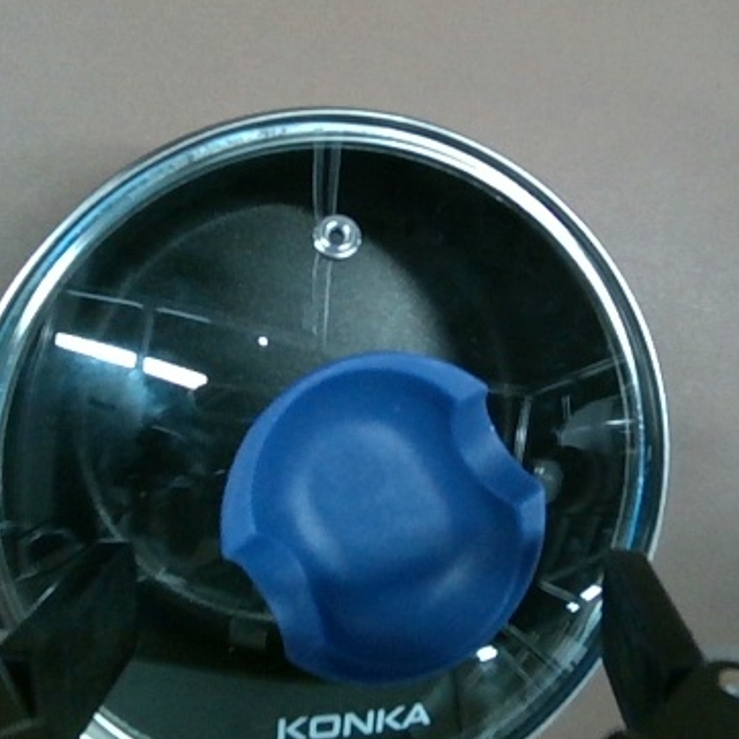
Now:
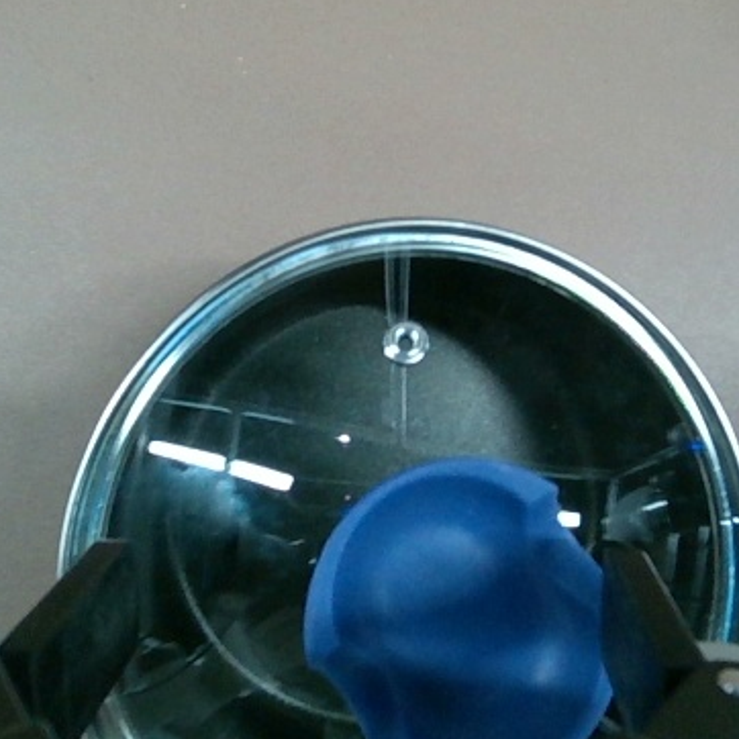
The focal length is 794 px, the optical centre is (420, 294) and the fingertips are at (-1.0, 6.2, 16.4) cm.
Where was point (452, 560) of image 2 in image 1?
[375, 456]
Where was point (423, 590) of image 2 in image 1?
[345, 487]
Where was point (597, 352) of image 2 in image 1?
[528, 263]
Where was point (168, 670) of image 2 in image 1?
[61, 557]
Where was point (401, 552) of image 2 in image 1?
[323, 448]
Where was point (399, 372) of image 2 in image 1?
[322, 274]
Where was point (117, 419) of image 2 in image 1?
[19, 303]
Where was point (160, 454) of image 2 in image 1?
[66, 347]
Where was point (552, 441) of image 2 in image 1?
[470, 355]
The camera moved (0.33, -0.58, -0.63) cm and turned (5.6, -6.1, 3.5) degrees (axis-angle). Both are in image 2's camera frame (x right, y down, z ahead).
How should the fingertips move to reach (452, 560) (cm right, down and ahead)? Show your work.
In image 1: (375, 456)
Lens distortion: small
Corrected for the turn = (375, 456) rotated by (-5.6, 6.1, -3.5) degrees = (472, 539)
Disparity in y = 539 - 560 = -21 px
Pixels from centre = 539 - 294 = 245 px
Depth = (focal length * move down - pixels from centre * move ahead) / disparity = (794 * (-0.58) - 245 * (-0.63)) / (-21) = (-460.52 - (-154.35)) / (-21) = -306.17 / (-21) = 14.6 cm
Right of the camera = (x - centre x) * depth / focal length = (452 - 420) * 14.6 / 794 = 0.6 cm
Down from the camera = (y - centre y) * depth / focal length = (560 - 294) * 14.6 / 794 = 4.9 cm
From the fingertips = (right, down, depth) - fingertips = (0.6, 4.9, 14.6) - (-1.0, 6.2, 16.4) = (1.6, -1.3, -1.8) cm
Between the fingers? maybe
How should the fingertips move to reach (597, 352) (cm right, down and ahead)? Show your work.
In image 1: (528, 263)
Lens distortion: small
Corrected for the turn = (528, 263) rotated by (-5.6, 6.1, -3.5) degrees = (616, 332)
Disparity in y = 332 - 352 = -20 px
Pixels from centre = 332 - 294 = 38 px
Depth = (focal length * move down - pixels from centre * move ahead) / disparity = (794 * (-0.58) - 38 * (-0.63)) / (-20) = (-460.52 - (-23.94)) / (-20) = -436.58 / (-20) = 21.8 cm
Right of the camera = (x - centre x) * depth / focal length = (597 - 420) * 21.8 / 794 = 4.9 cm
Down from the camera = (y - centre y) * depth / focal length = (352 - 294) * 21.8 / 794 = 1.6 cm
From the fingertips = (right, down, depth) - fingertips = (4.9, 1.6, 21.8) - (-1.0, 6.2, 16.4) = (5.9, -4.6, 5.4) cm
Between the fingers? no
